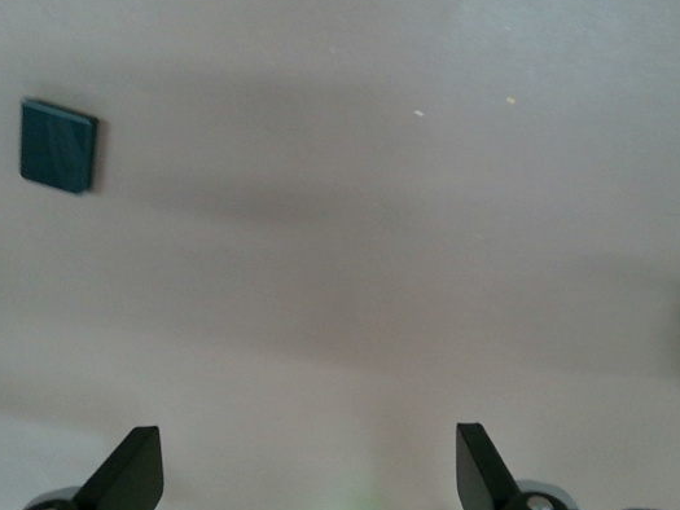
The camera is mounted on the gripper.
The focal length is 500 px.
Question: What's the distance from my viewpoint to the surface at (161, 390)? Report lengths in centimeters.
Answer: 63.0 centimeters

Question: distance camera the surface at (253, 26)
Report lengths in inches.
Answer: 17.9 inches

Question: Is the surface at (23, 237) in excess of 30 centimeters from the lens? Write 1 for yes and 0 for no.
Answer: 1

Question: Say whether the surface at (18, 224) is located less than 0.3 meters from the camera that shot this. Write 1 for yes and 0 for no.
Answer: 0

